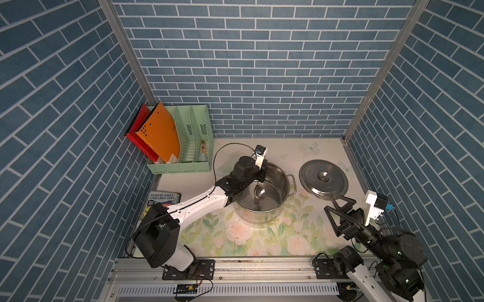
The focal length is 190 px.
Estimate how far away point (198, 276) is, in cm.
72.9
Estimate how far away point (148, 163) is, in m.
0.995
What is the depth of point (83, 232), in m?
0.611
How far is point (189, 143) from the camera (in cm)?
119.3
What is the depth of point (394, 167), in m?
0.863
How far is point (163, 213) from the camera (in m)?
0.459
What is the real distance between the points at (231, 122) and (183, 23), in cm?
55.0
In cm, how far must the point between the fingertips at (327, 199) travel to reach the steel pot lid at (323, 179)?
48.3
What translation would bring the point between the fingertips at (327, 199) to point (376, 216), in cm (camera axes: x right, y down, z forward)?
11.2, 3.1, -5.3
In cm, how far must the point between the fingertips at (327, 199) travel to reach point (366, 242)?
14.2
